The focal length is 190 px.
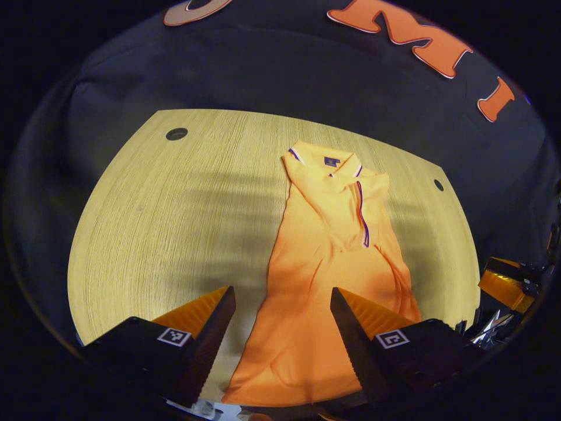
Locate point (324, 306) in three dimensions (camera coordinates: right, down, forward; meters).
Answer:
(0.065, 0.162, 0.239)

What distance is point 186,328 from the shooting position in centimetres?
7.5

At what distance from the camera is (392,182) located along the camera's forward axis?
0.433 m

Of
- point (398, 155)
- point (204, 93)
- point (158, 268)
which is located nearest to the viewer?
point (158, 268)

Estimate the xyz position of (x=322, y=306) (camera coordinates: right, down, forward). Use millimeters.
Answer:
(62, 162, 238)

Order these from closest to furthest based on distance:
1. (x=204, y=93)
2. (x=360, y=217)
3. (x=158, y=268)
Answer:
(x=158, y=268) → (x=360, y=217) → (x=204, y=93)

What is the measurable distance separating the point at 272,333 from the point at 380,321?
0.184m

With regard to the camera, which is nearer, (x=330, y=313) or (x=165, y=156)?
(x=330, y=313)

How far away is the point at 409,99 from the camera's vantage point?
327mm

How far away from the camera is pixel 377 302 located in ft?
0.821

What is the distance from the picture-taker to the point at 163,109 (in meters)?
0.421

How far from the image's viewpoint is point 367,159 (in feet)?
1.519

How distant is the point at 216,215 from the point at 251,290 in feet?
0.483

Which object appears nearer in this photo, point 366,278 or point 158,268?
point 158,268

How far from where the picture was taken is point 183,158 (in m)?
0.356

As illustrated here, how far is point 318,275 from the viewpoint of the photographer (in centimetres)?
26.5

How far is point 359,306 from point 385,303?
220 millimetres

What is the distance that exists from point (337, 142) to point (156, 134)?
0.507 metres

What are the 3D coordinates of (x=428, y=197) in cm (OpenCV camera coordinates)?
(44.8, -4.9, 43.7)

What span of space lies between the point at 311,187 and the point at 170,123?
0.445 m

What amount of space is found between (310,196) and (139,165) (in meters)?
0.388

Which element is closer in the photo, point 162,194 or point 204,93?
point 162,194

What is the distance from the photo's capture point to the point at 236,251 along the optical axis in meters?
0.269
